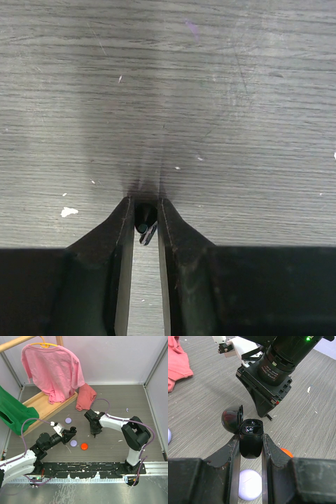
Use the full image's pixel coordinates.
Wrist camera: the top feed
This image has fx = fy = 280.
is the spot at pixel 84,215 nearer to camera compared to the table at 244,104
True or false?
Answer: false
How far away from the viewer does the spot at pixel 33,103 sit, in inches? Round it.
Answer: Maybe 5 in.
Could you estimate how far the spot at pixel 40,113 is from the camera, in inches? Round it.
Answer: Around 5 in.
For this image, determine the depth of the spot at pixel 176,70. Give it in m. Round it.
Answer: It's about 0.11 m away.
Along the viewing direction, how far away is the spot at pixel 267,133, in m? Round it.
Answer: The depth is 0.13 m.
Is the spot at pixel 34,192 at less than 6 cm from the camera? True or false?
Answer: false
